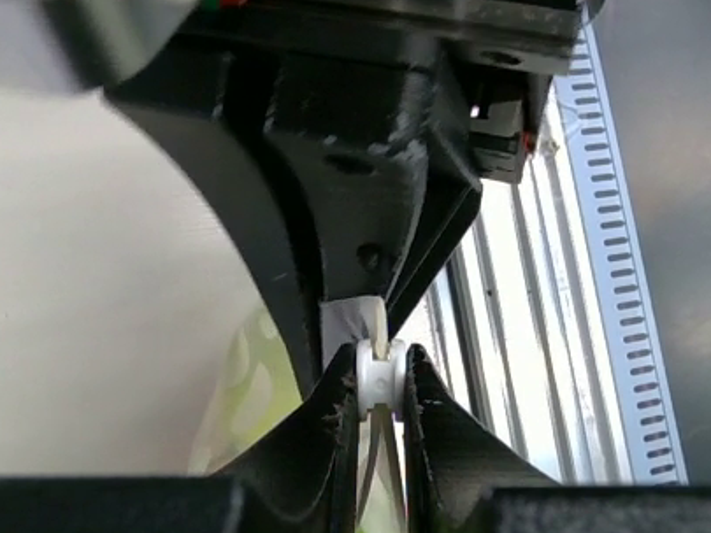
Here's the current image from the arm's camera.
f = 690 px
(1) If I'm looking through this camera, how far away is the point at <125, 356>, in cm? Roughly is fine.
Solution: 40 centimeters
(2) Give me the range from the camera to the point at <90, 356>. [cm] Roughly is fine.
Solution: 39 centimeters
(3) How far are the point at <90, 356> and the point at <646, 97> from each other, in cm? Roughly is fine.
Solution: 41 centimeters
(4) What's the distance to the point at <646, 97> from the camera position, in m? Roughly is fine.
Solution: 0.48 meters
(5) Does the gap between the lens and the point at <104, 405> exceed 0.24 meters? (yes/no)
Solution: yes
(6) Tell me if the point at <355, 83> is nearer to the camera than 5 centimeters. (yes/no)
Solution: no
